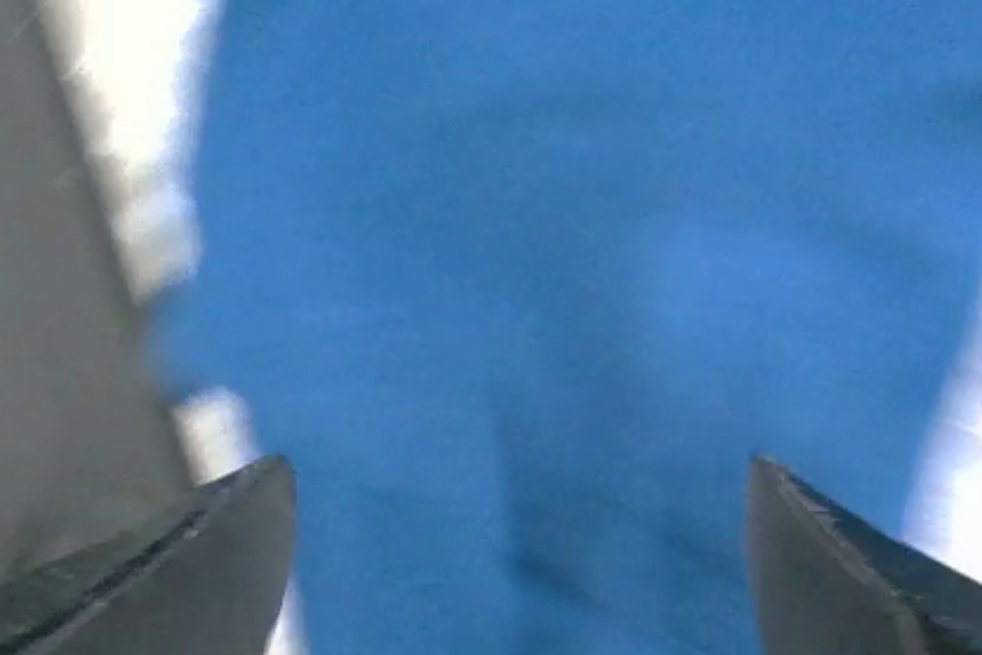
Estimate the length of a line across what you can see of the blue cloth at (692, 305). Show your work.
Actual span ~ 20.5 cm
Endpoints: (175, 305), (973, 305)
Span in pixels = 973 - 175 = 798 px
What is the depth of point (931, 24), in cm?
20.0
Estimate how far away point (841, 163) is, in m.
0.213
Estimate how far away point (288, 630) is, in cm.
27.7
